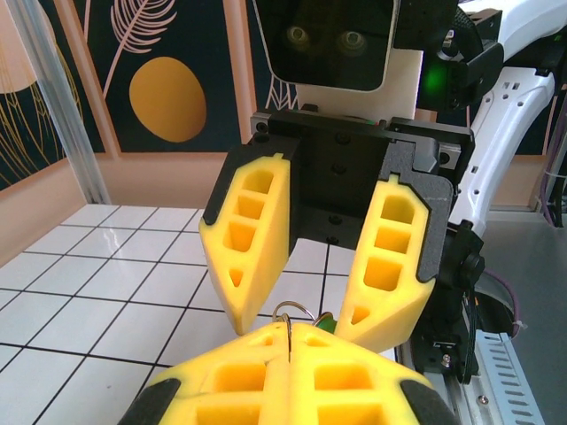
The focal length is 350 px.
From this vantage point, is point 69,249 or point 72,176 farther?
point 72,176

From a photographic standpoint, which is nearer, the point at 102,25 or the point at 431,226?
the point at 431,226

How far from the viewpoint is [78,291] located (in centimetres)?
57.5

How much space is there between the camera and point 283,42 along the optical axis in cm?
11.5

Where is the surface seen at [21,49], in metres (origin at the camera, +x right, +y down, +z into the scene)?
(-0.535, -0.340, 0.714)

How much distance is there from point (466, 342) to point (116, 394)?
1.394 feet

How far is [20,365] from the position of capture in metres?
0.456

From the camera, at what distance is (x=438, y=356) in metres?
0.417

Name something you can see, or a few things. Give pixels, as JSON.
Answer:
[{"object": "top wire ring", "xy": [297, 312]}]

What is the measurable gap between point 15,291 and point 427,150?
69.4cm

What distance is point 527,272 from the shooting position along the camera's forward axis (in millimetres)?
543

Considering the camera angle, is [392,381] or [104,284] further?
[104,284]

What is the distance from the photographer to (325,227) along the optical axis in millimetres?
176

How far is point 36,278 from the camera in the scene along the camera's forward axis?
0.613 m

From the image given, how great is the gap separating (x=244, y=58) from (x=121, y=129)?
34.5 cm

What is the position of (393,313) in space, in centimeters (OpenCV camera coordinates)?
(3.3, 3.0, 10.4)

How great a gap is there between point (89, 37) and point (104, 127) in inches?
7.44

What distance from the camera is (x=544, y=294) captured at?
502 mm
